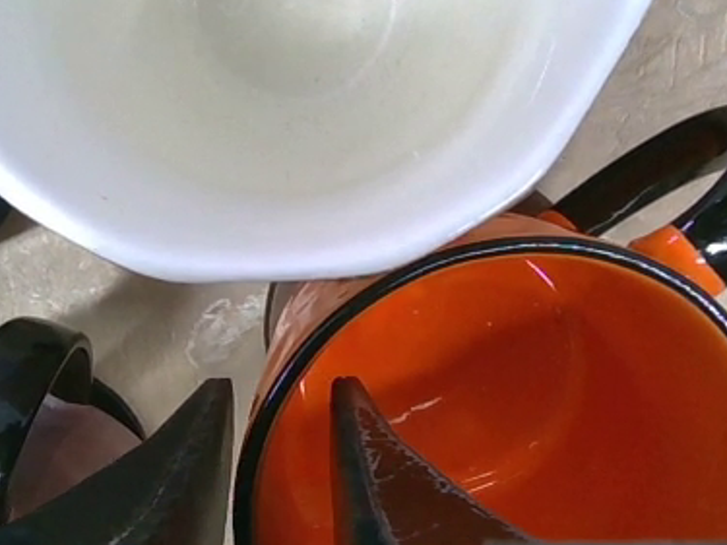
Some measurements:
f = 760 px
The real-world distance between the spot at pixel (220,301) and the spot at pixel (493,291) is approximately 7.4 centimeters.
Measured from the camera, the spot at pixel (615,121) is 19.9 centimeters away.
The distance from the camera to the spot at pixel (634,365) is 15.6 centimeters.
